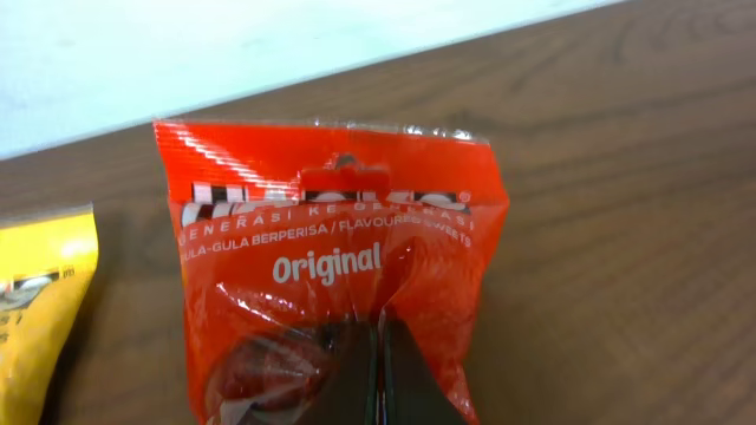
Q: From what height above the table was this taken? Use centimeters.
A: 13.4 cm
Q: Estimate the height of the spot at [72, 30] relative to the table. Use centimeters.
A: 4.1 cm
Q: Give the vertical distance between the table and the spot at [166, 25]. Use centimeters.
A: 3.5 cm
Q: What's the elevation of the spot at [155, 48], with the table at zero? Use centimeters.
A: 2.6 cm
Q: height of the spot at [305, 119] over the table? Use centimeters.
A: 0.0 cm
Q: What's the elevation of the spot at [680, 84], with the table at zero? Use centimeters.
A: 0.0 cm
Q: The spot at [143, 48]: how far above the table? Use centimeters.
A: 2.7 cm
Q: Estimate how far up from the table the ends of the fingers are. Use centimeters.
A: 3.8 cm
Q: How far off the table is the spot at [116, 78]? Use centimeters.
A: 1.7 cm
